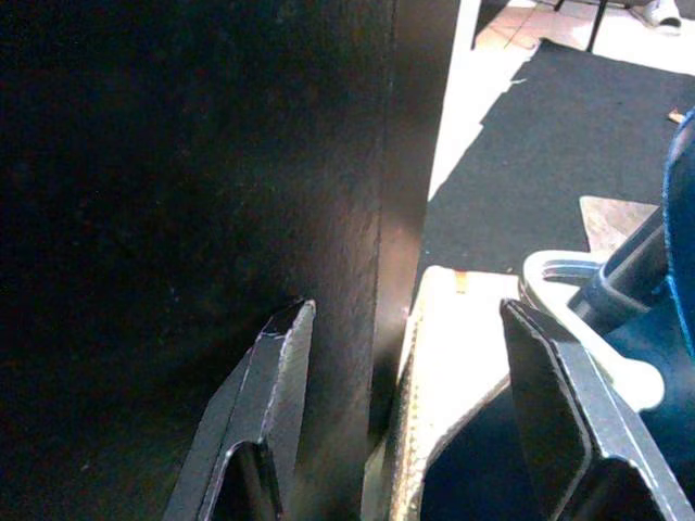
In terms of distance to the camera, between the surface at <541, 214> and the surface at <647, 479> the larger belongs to the surface at <541, 214>.
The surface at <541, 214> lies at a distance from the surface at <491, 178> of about thirteen centimetres.
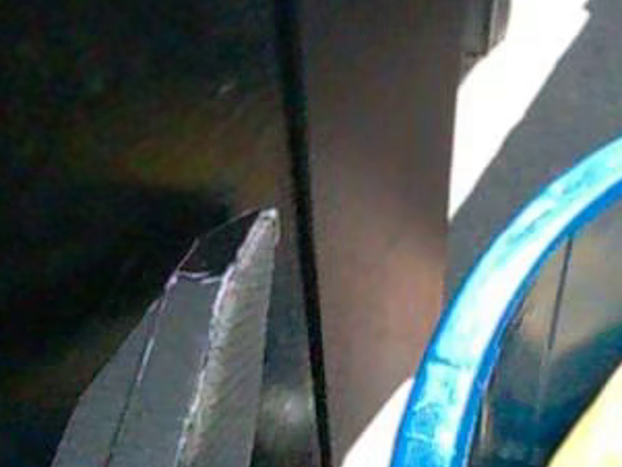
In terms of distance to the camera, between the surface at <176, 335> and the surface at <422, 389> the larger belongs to the surface at <422, 389>.
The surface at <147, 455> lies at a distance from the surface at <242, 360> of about two centimetres.
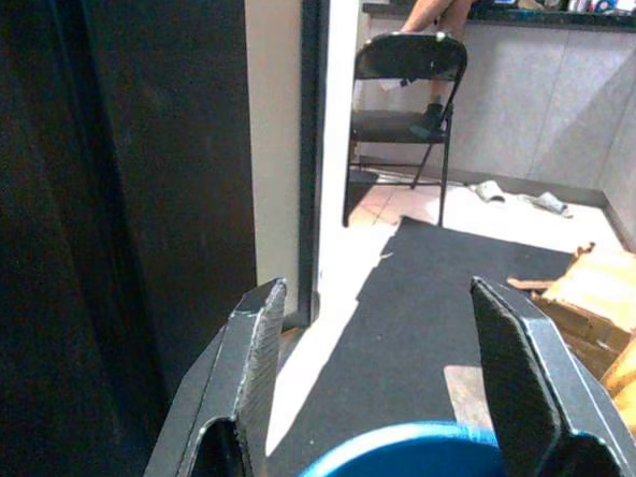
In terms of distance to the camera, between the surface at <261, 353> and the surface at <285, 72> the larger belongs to the surface at <285, 72>.
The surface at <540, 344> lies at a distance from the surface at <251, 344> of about five centimetres.
